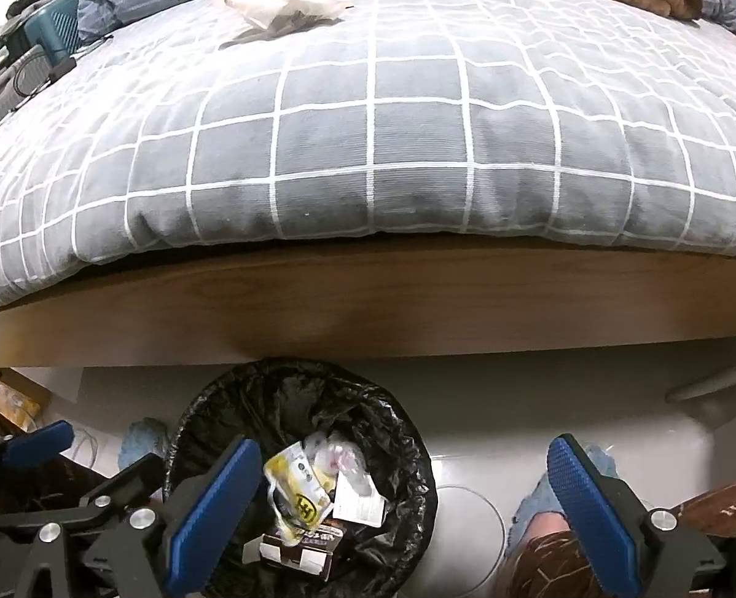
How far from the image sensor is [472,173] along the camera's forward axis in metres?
0.177

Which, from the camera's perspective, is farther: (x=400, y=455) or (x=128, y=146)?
(x=400, y=455)

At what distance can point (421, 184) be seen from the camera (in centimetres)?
18.0

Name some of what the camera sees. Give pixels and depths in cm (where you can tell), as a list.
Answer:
- pale floor [552,404]: 56.2 cm
- crumpled white wrapper [281,5]
- grey checked duvet [398,141]: 17.5 cm

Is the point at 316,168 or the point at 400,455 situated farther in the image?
the point at 400,455

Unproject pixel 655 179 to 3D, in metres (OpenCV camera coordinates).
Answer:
(0.161, -0.075, 0.164)

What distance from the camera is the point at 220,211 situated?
190 mm

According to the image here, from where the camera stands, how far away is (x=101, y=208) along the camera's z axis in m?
0.190

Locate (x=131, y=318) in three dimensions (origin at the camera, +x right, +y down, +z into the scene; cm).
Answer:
(-22.8, 1.2, 31.3)

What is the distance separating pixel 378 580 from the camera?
27.9 centimetres

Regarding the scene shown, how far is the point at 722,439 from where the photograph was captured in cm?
45.9

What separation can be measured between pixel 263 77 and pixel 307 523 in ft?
1.568

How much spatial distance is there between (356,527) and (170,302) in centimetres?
37.6

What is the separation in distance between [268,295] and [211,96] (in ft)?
0.503

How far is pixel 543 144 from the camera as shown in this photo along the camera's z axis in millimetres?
169

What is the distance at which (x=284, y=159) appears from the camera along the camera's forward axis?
0.593 ft

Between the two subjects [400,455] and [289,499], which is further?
[289,499]

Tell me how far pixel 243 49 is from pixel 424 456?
0.380 meters
